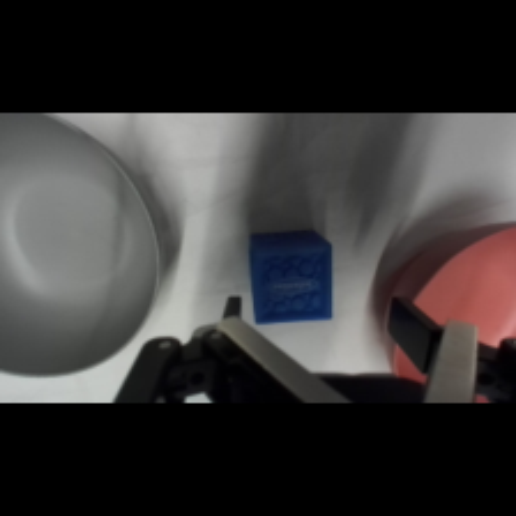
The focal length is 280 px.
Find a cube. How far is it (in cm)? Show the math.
Pixel: (291, 277)
Opposite edges: (251, 279), (331, 273)
Size in the image = sqrt((331 - 251)^2 + (279 - 273)^2) = 80 px
Physical size ≈ 5.5 cm
Depth = focal length * physical size / size in the image = 280 * 5.5 / 80 = 19.2 cm
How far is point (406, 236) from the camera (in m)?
0.23
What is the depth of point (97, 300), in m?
0.24
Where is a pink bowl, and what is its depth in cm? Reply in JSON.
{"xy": [461, 289], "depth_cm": 24.6}
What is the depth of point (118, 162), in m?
0.17
